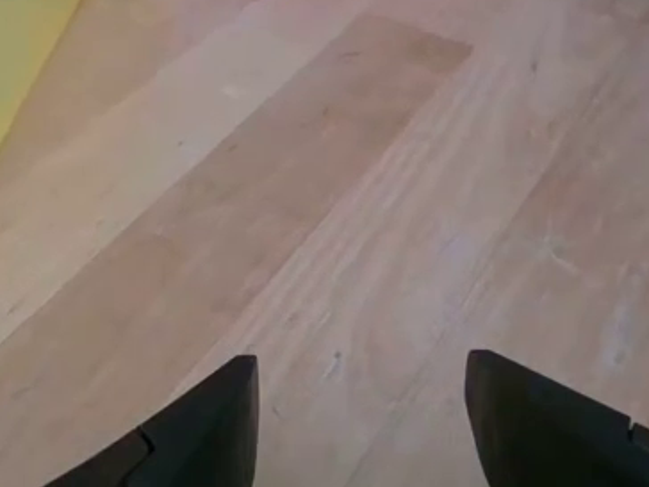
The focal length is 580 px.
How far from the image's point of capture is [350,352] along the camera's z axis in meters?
0.143

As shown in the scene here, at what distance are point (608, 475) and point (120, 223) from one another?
14.6cm

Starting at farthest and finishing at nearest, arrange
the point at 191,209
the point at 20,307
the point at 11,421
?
the point at 191,209
the point at 20,307
the point at 11,421

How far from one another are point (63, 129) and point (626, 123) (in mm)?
191

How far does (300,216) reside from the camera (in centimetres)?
17.2

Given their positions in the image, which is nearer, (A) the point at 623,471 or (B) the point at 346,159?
(A) the point at 623,471

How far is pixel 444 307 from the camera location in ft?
0.495

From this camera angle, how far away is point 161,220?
0.172 meters

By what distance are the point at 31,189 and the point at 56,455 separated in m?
0.091

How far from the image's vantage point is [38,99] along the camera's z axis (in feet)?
0.694

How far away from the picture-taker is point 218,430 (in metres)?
0.074

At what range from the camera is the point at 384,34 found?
0.231 m

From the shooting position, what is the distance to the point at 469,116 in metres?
0.199

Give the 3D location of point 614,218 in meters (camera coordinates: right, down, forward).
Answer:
(0.083, -0.007, 0.169)

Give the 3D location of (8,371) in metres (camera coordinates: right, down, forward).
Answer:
(-0.080, 0.032, 0.141)

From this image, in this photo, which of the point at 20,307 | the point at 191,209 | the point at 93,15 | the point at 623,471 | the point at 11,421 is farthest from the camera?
the point at 93,15

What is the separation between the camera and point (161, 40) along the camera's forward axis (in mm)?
234

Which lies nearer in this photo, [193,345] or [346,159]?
[193,345]

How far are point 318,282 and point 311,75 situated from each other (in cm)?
9.3

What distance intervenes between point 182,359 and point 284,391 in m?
0.027

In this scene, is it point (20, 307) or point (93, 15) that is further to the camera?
point (93, 15)

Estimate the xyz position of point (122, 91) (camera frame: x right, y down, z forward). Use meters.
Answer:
(-0.075, -0.056, 0.213)

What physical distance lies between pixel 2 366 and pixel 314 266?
0.278 feet
